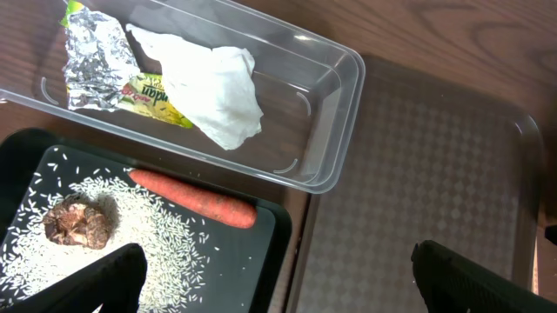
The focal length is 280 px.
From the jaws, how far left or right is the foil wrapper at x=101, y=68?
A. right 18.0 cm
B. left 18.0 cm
B
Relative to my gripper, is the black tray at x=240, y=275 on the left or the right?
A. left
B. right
A
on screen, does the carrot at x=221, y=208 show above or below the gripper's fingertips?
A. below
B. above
B
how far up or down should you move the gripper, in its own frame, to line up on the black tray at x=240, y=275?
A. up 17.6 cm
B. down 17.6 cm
B
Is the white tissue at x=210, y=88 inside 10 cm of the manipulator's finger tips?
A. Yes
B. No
B
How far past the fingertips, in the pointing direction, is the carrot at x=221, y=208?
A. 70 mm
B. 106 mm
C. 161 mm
C
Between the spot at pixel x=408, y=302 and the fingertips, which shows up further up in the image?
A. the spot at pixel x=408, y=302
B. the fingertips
B
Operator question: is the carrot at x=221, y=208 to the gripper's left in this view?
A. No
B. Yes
B
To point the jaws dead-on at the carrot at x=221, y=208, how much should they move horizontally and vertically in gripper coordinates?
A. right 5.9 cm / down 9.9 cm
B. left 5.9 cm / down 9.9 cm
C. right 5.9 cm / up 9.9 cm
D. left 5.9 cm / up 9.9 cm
B
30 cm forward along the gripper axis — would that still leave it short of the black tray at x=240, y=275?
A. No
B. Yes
A
